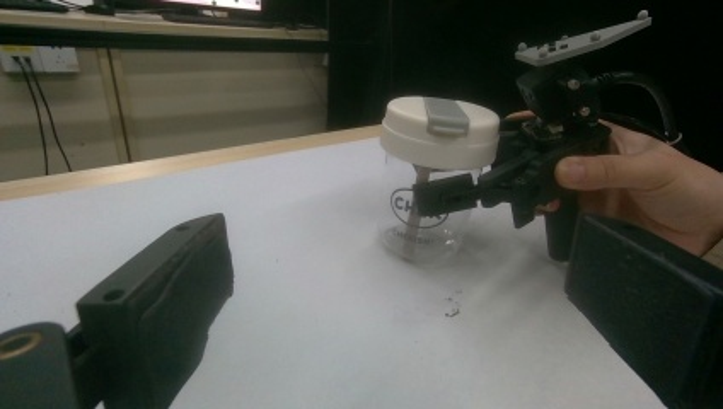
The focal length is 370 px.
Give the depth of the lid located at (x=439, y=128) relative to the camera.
About 8.9 in.
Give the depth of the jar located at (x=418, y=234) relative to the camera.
About 10.6 in.
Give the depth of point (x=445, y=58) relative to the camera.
About 44.3 in.
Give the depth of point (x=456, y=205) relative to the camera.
About 9.5 in.
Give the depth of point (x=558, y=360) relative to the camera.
About 8.5 in.
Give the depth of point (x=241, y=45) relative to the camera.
About 43.2 in.
